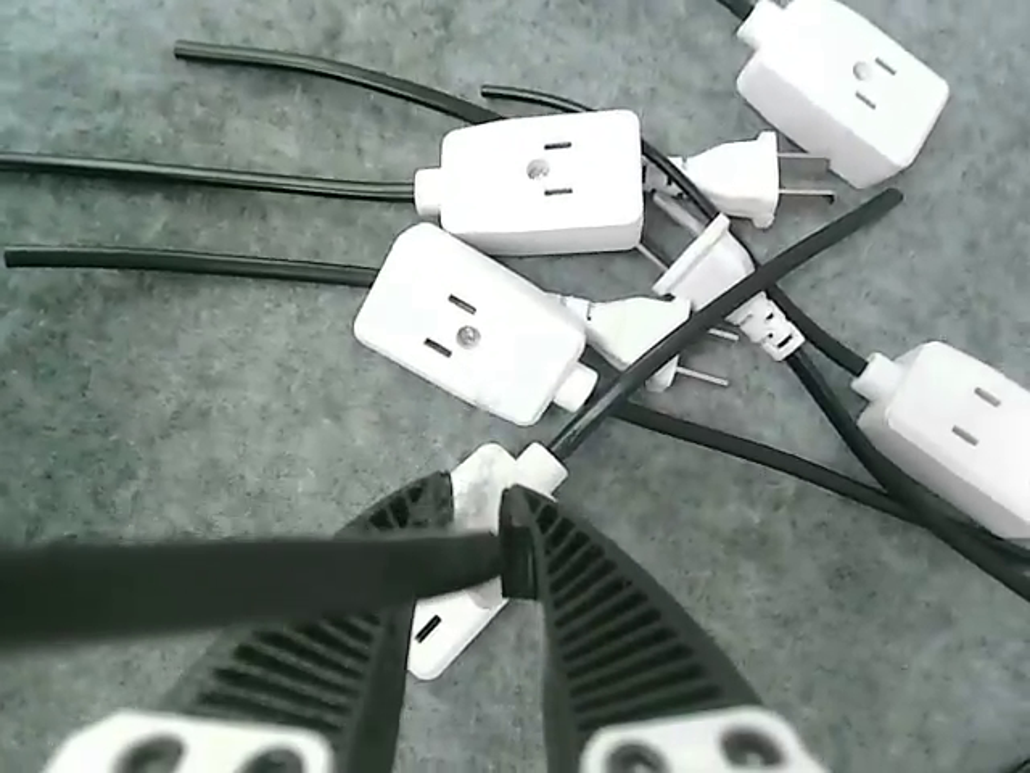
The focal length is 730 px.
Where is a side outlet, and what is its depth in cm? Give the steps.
Position in the image: (948, 419)
Edge pixels: (924, 484), (1000, 372)
Apparent size = sqrt((1000 - 924)^2 + (484 - 372)^2) = 135 px
Real size: about 3.1 cm
Distance from the camera = focal length * real size / apparent size = 730 * 3.1 / 135 = 16.8 cm
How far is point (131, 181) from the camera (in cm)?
18.6
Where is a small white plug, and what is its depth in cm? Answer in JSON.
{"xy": [519, 469], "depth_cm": 16.1}
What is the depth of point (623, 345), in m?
0.176
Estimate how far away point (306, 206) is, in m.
0.188
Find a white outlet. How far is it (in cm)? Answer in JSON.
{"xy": [449, 627], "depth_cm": 16.2}
